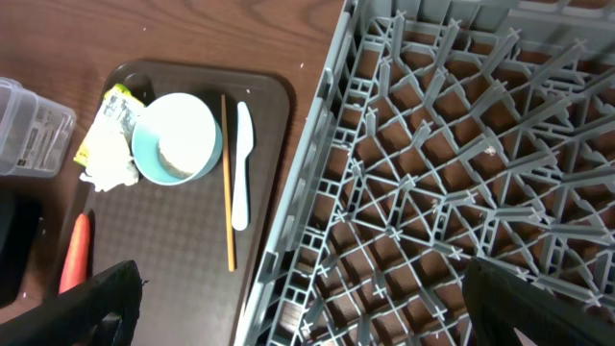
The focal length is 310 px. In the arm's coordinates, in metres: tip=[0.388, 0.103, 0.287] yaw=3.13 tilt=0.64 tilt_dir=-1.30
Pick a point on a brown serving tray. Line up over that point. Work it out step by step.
Brown serving tray: pixel (159, 222)
Going straight down, the gripper lands at: (354, 244)
Gap right in the image ≈ -0.269 m
Gap up in the image ≈ 0.024 m
Image right, in the arm's axes = (cos(yaw), sin(yaw)) = (cos(3.13), sin(3.13)) = (-1.000, 0.012)
Image up, in the arm's axes = (-sin(yaw), cos(yaw)) = (-0.012, -1.000)
Move = gap right × image right + gap up × image up = -0.269 × (-1.000, 0.012) + 0.024 × (-0.012, -1.000) = (0.269, -0.027) m
New position = tip + move = (0.388, 0.103) + (0.269, -0.027) = (0.657, 0.076) m
Length of the move = √(0.269² + (-0.027)²) = 0.270 m
Lined up before moving (within 0.02 m)? 0.270 ≥ 0.02, so no
